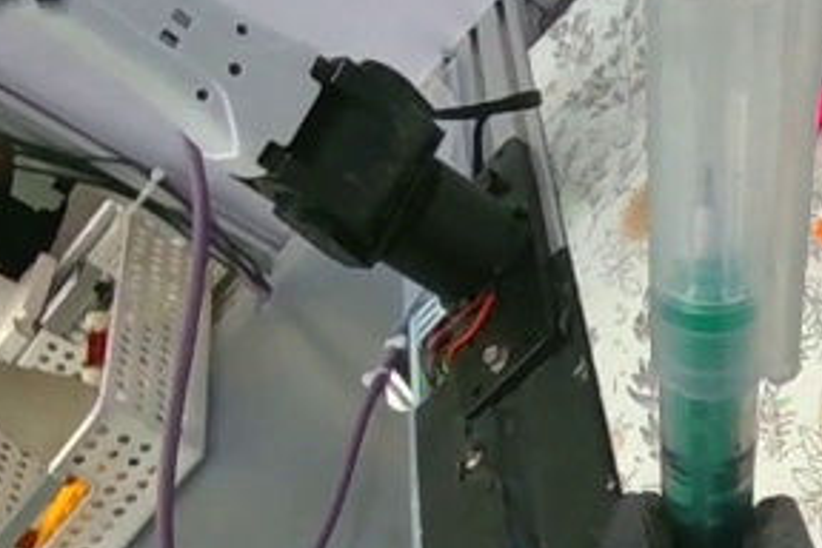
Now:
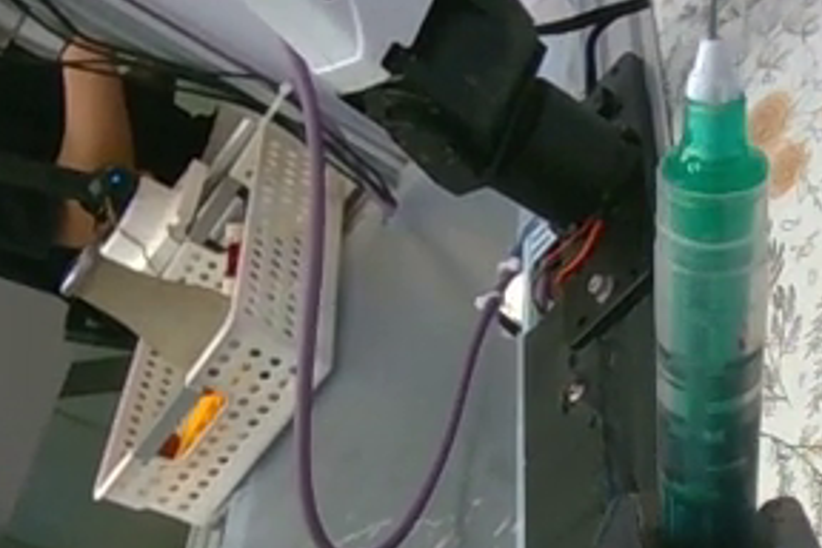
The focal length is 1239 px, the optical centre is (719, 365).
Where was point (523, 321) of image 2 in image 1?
[413, 394]
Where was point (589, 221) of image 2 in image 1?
[481, 295]
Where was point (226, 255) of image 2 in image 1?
[85, 345]
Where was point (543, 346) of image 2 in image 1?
[436, 417]
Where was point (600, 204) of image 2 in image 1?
[492, 278]
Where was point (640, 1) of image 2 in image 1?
[523, 94]
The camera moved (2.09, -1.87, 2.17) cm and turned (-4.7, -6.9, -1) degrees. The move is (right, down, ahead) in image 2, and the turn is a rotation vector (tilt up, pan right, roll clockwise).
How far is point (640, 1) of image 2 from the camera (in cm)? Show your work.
Same point in image 1: (523, 94)
Lens distortion: small
With the camera's turn undone = (523, 94) rotated by (4.7, 6.9, 1) degrees = (677, -13)
Parallax in x = 677 - 640 = 37 px
Pixels from centre = 677 - 719 = -42 px
Depth = (focal length * move right - pixels from centre * move ahead) / parallax = (1239 * 2.09 - (-42) * 2.17) / 37 = (2589.51 - (-91.14)) / 37 = 2680.65 / 37 = 72.5 cm
